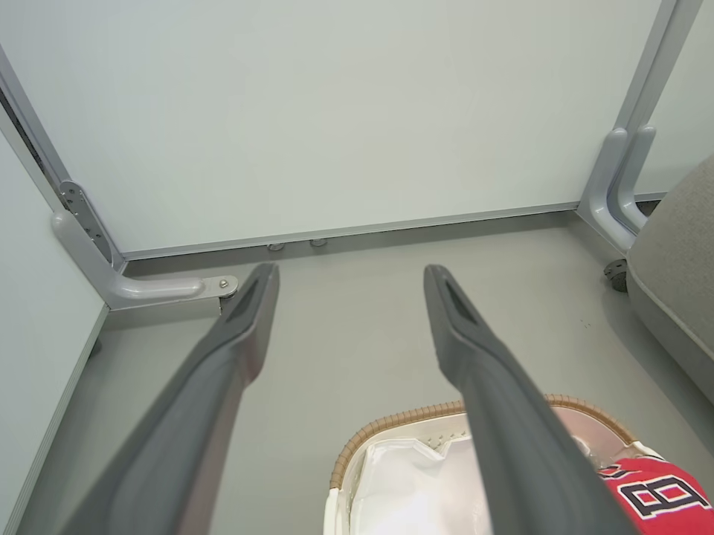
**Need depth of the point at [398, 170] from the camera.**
~65.0 cm

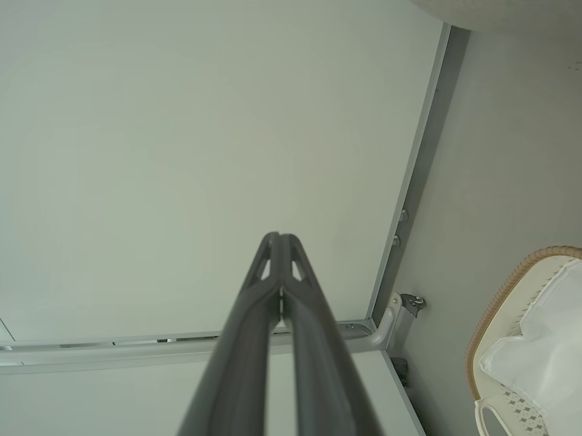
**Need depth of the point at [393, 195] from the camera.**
~80.7 cm

